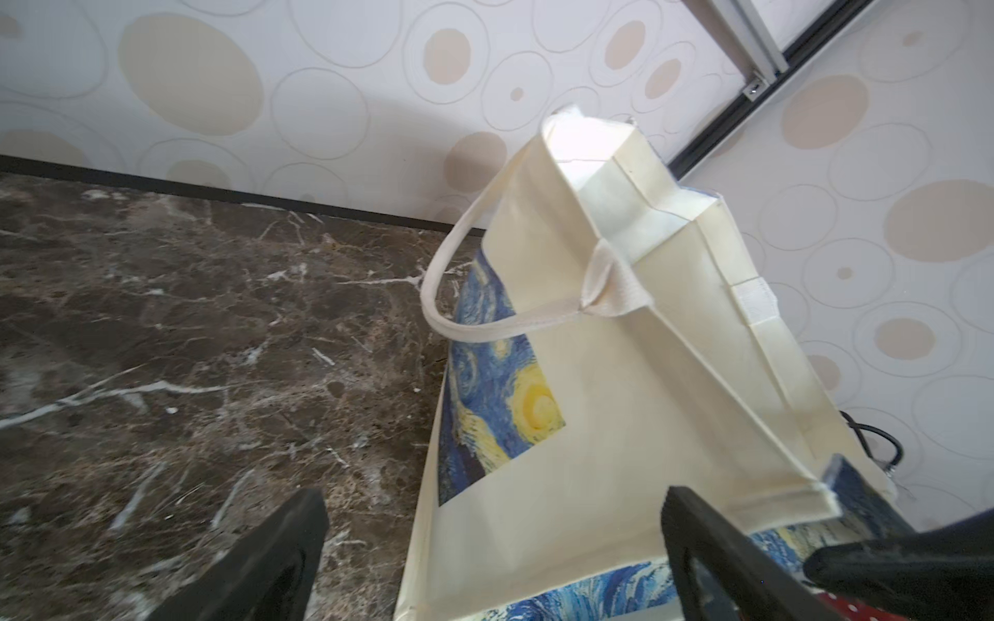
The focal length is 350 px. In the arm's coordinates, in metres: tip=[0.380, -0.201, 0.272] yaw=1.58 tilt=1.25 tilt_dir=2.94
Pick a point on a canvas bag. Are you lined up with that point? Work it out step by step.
Canvas bag: at (629, 376)
Spot straight below the gripper: (305, 590)
Offset right in the image ≈ 0.080 m
Offset up in the image ≈ 0.064 m
Image right, in the arm's axes = (cos(yaw), sin(yaw)) = (cos(1.58), sin(1.58)) = (-0.009, 1.000)
Image up, in the arm's axes = (-sin(yaw), cos(yaw)) = (-1.000, -0.009)
Move = offset right × image right + offset up × image up = 0.080 × (-0.009, 1.000) + 0.064 × (-1.000, -0.009) = (-0.065, 0.079) m
Target = tip + move = (0.380, -0.201) + (-0.065, 0.079) = (0.315, -0.122) m
Length of the move = √((-0.065)² + 0.079²) = 0.102 m
Lined up (within 0.02 m)? 0.102 ≥ 0.02, so no
